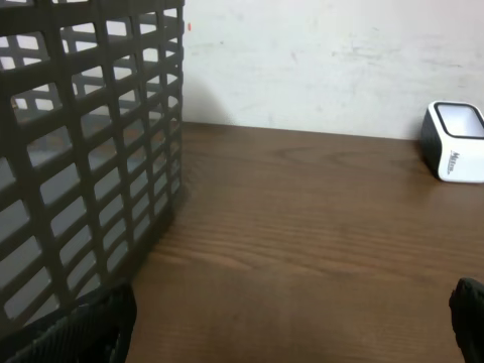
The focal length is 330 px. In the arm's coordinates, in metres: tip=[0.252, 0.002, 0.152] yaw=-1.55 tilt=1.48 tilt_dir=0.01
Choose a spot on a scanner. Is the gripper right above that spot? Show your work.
Scanner: at (459, 142)
Going straight down, the gripper lands: below the image
Error right in the image ≈ 0.244 m
Error up in the image ≈ 0.355 m
Image right, in the arm's axes = (cos(yaw), sin(yaw)) = (cos(-1.55), sin(-1.55)) = (0.021, -1.000)
Image up, in the arm's axes = (-sin(yaw), cos(yaw)) = (1.000, 0.021)
Move = error right × image right + error up × image up = 0.244 × (0.021, -1.000) + 0.355 × (1.000, 0.021) = (0.360, -0.237) m
Goal = tip + move = (0.252, 0.002) + (0.360, -0.237) = (0.612, -0.235) m
Length of the move = √(0.360² + (-0.237)²) = 0.431 m
Lined up (within 0.02 m)? 0.431 ≥ 0.02, so no
